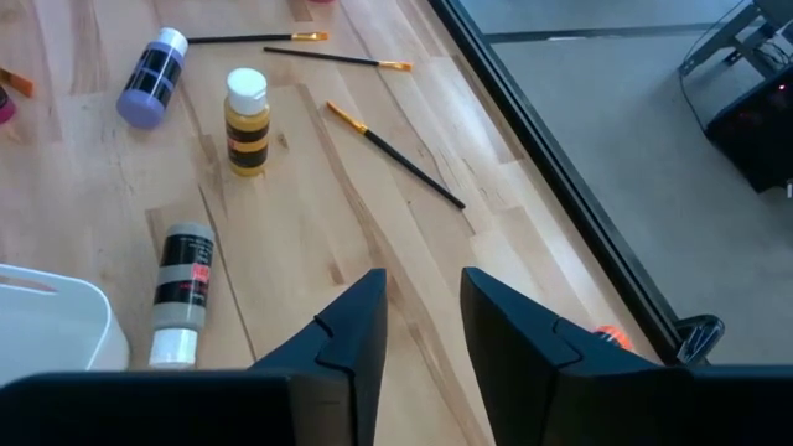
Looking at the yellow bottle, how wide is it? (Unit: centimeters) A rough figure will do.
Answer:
3 cm
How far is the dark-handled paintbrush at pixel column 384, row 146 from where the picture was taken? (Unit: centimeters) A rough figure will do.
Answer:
42 cm
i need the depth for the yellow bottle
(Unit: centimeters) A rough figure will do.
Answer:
29 cm
